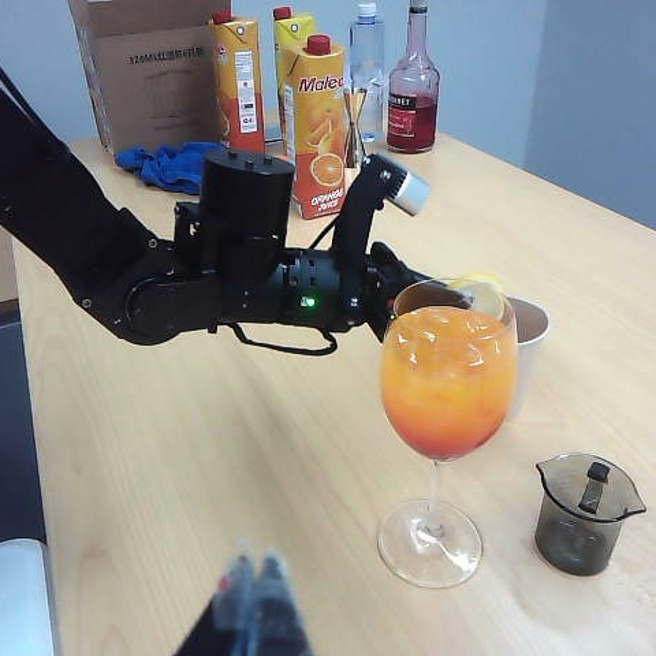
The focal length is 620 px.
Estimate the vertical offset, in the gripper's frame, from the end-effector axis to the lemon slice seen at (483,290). 83 mm down
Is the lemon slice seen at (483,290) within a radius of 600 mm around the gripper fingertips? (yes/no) yes
